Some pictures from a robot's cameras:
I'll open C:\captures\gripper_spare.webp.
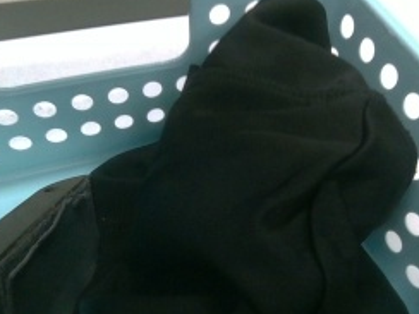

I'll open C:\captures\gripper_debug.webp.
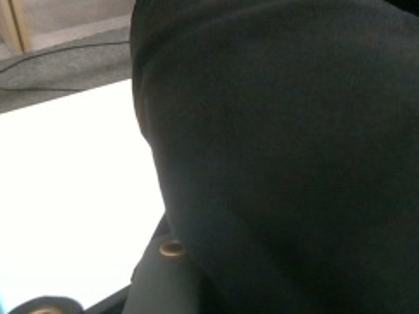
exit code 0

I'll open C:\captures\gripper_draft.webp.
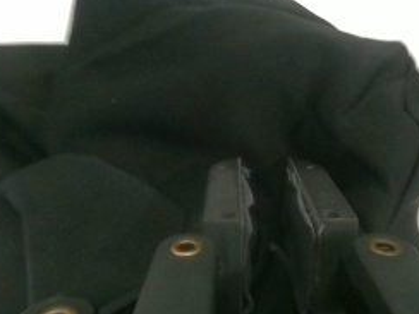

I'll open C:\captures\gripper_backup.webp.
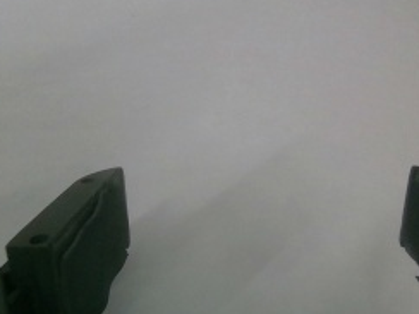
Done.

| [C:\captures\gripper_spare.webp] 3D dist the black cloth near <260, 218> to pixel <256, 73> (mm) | 54 |
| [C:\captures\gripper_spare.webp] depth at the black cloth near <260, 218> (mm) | 84 |
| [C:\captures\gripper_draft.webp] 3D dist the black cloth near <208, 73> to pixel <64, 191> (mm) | 61 |
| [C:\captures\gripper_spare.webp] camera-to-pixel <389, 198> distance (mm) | 98 |
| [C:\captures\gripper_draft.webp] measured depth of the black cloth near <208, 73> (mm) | 130 |
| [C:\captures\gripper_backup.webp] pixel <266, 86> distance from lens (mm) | 166 |
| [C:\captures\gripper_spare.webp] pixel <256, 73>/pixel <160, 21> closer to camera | pixel <256, 73> |
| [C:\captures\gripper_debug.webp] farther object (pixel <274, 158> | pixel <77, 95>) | pixel <77, 95> |
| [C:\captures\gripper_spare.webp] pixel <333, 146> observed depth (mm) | 94 |
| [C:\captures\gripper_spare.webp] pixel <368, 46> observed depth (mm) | 137 |
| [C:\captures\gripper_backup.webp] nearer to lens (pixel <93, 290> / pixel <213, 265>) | pixel <93, 290> |
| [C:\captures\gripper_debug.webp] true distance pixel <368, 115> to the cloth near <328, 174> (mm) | 12 |
